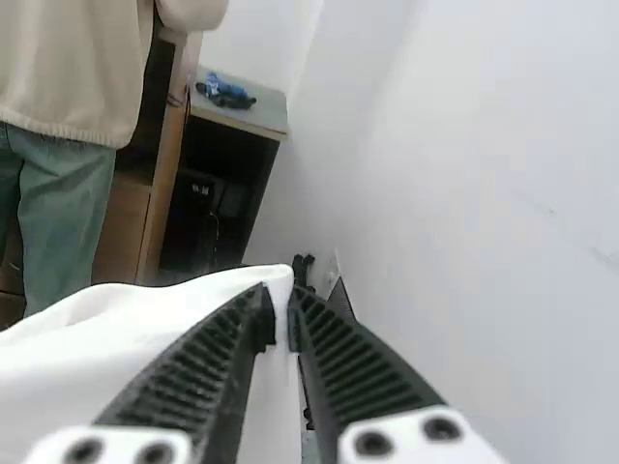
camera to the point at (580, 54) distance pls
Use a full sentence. Measured from the camera, the point at (580, 54) is 526 mm away.
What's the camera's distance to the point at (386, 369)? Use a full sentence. From the look of it, the point at (386, 369) is 94 mm from the camera.
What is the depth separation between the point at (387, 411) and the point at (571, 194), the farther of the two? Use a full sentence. The depth gap between the point at (387, 411) and the farther point at (571, 194) is 439 mm.
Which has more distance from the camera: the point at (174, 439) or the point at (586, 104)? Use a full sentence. In terms of distance to the camera, between the point at (586, 104) and the point at (174, 439) the larger belongs to the point at (586, 104).
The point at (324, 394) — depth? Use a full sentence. The scene depth at the point at (324, 394) is 89 mm.
